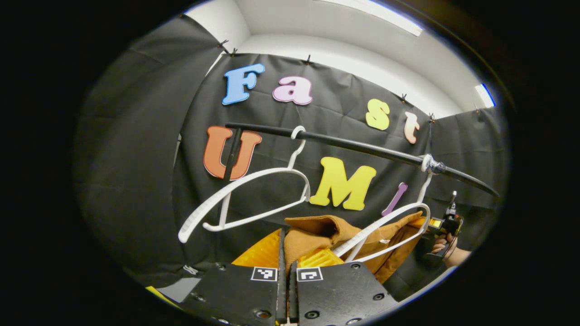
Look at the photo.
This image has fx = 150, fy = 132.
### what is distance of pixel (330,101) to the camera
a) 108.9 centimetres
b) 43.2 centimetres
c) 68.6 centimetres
c)

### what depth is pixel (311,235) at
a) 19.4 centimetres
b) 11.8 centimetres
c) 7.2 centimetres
b)

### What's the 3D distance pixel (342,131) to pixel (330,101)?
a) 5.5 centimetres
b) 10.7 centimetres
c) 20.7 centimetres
c)

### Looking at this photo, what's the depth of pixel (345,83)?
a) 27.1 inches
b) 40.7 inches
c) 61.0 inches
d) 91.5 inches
a)

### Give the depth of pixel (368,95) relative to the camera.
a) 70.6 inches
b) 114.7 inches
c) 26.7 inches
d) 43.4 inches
c)

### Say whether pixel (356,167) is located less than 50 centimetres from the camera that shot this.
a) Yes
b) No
b)

